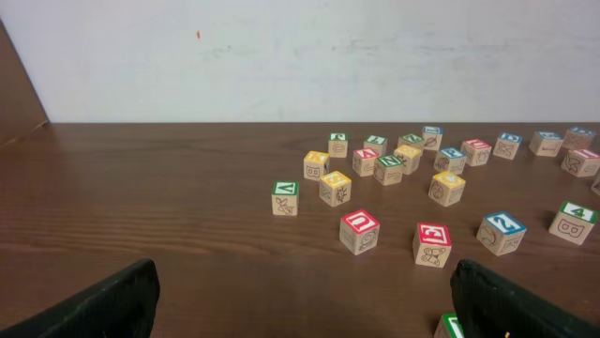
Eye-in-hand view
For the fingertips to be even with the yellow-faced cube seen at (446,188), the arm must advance 0.25 metres.
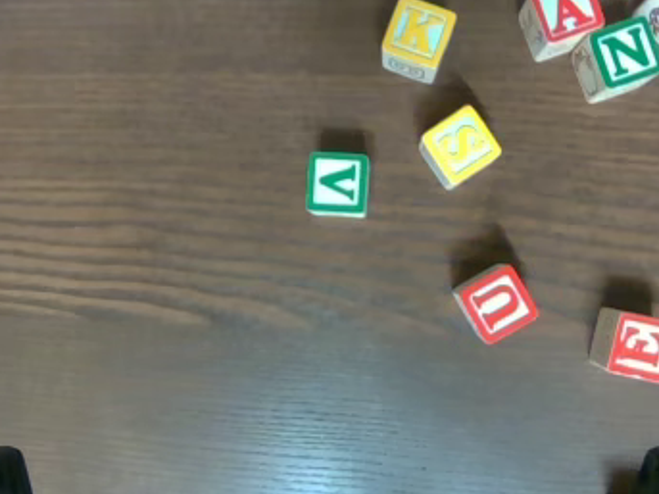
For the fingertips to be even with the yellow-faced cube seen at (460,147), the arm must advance 0.24 metres.
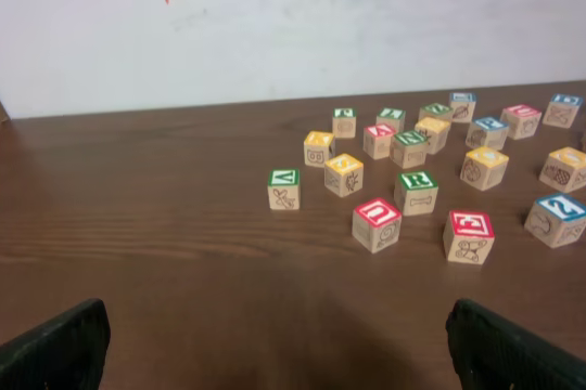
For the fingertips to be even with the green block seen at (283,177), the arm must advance 0.26 metres.
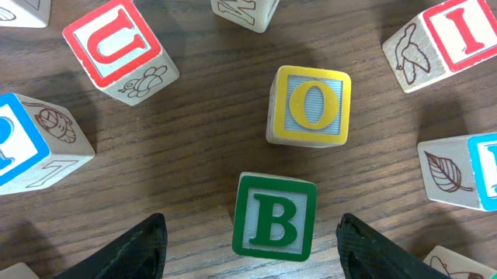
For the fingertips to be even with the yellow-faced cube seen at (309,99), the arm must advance 0.03 metres.
